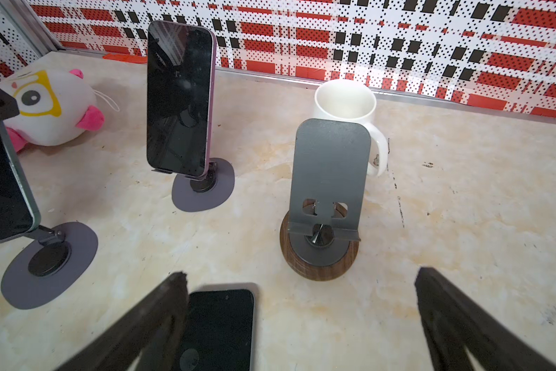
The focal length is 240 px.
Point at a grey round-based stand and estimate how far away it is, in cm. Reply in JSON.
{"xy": [191, 201], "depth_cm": 30.9}
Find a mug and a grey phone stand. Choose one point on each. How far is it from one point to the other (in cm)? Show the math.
Mug: at (345, 101), depth ≈ 34.6 cm
Grey phone stand: at (320, 239), depth ≈ 27.0 cm
Gap across the image ≈ 16.9 cm
Depth gap = 34.6 − 27.0 = 7.6 cm
Straight-line distance = √(gap across the image² + depth gap²) = √(16.9² + 7.6²) = 18.5 cm
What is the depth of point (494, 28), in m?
0.39
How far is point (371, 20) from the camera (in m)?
0.43
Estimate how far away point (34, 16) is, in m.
0.53
